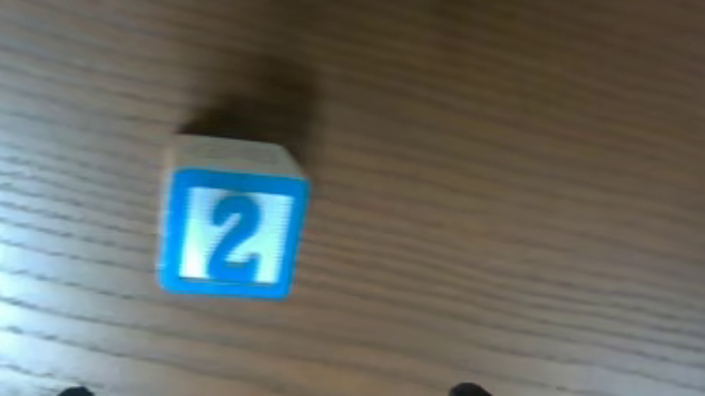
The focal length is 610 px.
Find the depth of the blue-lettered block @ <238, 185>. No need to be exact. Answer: Approximately 13 centimeters
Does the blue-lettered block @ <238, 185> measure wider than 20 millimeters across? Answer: Yep
